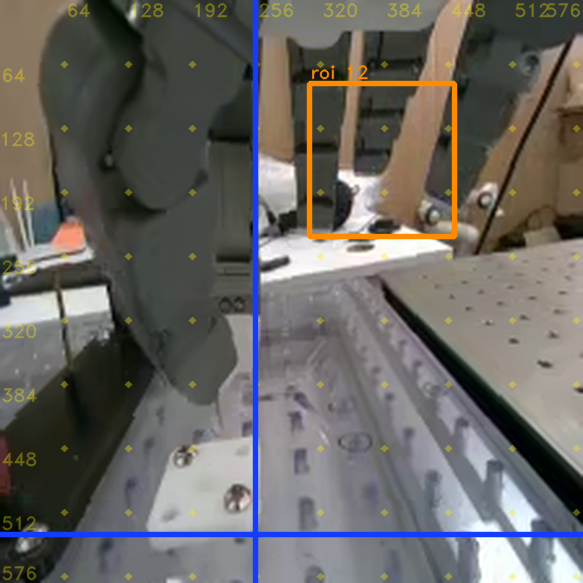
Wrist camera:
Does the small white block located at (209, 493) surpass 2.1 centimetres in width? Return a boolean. True
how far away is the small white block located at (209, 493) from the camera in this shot The depth is 13.4 centimetres.
